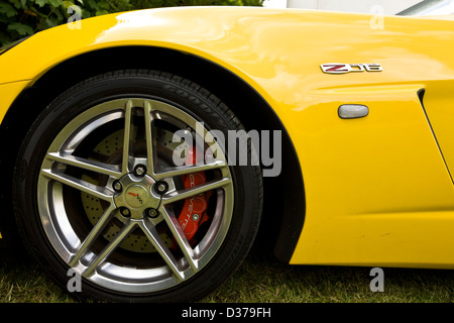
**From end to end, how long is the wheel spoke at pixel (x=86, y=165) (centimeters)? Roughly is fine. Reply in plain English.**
Somewhere around 19 cm.

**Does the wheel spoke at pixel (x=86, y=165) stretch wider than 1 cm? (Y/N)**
Y

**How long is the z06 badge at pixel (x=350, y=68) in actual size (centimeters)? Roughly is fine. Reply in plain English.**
Roughly 15 cm.

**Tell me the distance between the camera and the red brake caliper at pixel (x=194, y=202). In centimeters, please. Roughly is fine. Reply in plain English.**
Around 139 cm.

